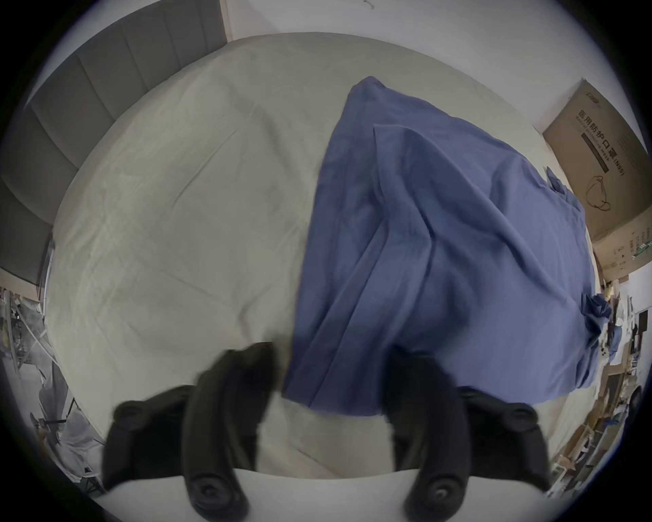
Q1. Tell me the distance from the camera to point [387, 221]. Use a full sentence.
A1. The estimated depth of point [387, 221] from the camera is 119 millimeters.

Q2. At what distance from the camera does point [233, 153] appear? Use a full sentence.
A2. The distance from the camera to point [233, 153] is 138 millimeters.

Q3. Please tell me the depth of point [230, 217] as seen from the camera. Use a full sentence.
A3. The photo places point [230, 217] at a depth of 121 millimeters.

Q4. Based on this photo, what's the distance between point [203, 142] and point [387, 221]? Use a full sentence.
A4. distance from point [203, 142] to point [387, 221] is roughly 187 millimeters

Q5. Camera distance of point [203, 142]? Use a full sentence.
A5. Point [203, 142] lies at roughly 143 millimeters from the camera.

